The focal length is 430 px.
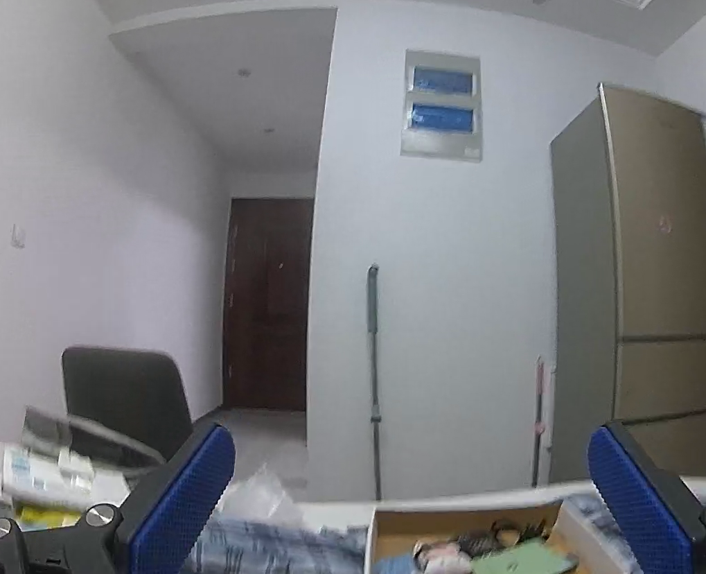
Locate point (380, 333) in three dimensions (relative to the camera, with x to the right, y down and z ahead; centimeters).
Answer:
(9.9, 16.9, 153.0)

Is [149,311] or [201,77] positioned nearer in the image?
[201,77]

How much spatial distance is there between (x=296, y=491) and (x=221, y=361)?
2.19 metres

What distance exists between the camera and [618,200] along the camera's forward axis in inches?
41.32

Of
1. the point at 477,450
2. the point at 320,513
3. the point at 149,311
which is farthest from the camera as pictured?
the point at 149,311

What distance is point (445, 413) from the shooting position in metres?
1.49

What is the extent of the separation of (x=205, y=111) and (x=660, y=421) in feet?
10.79

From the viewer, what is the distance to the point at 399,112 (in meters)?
1.60

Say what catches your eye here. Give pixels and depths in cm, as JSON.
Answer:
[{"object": "dark chair", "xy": [129, 395], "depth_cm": 90.4}, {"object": "gold fridge", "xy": [656, 277], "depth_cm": 102.2}, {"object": "mop handle", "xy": [373, 374], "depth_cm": 150.5}]

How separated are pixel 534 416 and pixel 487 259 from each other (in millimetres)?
636

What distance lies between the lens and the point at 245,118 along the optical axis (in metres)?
3.06

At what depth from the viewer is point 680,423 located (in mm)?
982

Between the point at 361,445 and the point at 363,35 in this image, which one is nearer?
the point at 361,445

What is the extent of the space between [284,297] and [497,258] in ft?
9.55

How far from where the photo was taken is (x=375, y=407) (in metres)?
1.48

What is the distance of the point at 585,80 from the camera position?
160.2 centimetres

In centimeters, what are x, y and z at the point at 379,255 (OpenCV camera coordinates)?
(9.6, -11.5, 155.8)

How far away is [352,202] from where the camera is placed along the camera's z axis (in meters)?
1.58
